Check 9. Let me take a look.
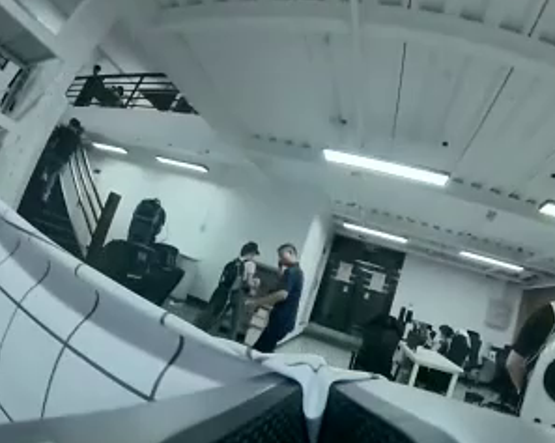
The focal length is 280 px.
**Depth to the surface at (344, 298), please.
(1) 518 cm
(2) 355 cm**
1

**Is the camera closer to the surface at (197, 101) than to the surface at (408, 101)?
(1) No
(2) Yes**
1

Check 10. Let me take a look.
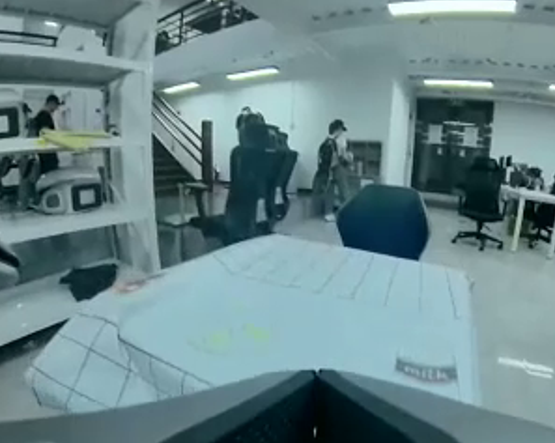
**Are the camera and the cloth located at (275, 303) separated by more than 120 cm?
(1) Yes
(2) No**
2

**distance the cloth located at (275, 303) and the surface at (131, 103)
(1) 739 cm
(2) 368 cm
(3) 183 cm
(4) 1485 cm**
3

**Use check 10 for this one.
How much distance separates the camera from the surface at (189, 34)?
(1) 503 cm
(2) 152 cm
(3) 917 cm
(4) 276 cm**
1

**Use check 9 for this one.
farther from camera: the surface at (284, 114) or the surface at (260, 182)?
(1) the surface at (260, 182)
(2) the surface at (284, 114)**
1

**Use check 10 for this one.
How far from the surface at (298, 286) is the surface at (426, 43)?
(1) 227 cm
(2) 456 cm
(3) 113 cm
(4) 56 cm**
2

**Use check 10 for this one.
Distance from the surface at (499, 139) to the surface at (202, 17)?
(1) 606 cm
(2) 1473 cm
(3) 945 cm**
1

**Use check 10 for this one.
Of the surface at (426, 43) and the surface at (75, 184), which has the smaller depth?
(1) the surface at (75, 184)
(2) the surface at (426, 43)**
1

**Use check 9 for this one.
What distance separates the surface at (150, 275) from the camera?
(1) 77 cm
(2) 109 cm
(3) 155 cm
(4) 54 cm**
3

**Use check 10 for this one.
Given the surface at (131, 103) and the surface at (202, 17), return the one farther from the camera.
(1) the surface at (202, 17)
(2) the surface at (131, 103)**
1

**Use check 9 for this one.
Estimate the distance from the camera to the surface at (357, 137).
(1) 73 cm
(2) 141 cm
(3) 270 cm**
3

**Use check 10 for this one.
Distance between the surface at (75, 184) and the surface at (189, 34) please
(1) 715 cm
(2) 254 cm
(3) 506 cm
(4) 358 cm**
3

